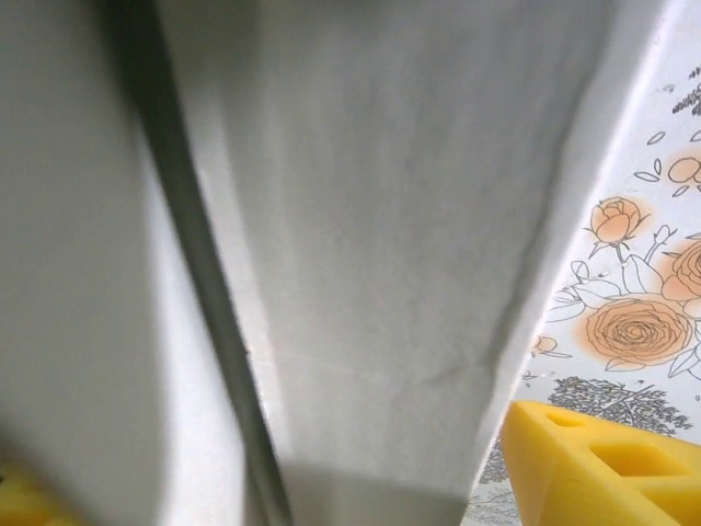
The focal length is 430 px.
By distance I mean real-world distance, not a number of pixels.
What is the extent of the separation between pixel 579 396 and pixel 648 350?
1.77 inches

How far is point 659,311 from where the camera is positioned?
172 millimetres

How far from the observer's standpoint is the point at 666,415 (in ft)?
0.67

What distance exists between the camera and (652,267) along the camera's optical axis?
6.39 inches

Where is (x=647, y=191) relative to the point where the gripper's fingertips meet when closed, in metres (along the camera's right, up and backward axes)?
(0.101, 0.060, -0.053)

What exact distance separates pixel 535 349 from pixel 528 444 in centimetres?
13.7

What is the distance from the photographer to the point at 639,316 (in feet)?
0.58

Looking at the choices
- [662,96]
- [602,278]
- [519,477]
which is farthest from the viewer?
[602,278]

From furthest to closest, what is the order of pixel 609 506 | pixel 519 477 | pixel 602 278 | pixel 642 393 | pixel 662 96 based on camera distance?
pixel 642 393
pixel 602 278
pixel 662 96
pixel 519 477
pixel 609 506

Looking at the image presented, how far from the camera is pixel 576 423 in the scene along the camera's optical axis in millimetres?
78

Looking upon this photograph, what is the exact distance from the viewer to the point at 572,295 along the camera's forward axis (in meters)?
0.18

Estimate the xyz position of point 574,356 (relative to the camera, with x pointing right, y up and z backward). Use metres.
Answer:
(0.105, -0.045, -0.202)

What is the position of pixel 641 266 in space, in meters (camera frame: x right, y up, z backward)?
(0.111, -0.002, -0.164)

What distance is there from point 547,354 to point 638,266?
0.06 metres

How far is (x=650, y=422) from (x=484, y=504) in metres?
0.15

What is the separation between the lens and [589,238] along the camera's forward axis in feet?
0.54

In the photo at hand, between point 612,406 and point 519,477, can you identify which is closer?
point 519,477

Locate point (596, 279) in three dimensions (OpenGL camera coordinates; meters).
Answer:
(0.099, -0.007, -0.173)

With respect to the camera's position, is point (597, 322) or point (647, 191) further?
point (597, 322)

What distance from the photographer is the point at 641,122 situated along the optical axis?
0.14 meters

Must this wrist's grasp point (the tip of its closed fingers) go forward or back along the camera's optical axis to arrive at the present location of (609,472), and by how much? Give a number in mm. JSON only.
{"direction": "back", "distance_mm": 31}

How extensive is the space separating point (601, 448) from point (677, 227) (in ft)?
0.38

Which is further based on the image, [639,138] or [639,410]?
[639,410]

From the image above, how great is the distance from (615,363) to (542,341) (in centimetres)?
3.3

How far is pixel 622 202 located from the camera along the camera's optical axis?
152mm

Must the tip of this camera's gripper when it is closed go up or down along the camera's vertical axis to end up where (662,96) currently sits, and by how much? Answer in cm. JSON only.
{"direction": "up", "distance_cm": 8.6}

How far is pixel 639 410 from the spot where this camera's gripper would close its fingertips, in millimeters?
184
